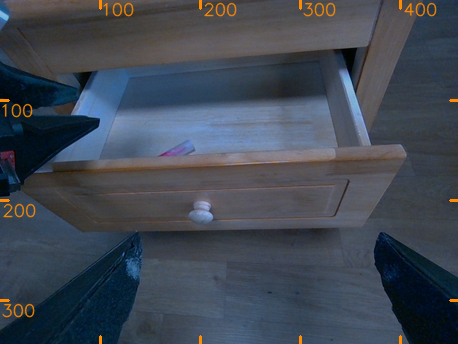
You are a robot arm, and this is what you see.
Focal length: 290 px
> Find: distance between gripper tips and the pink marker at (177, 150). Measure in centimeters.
about 31 cm
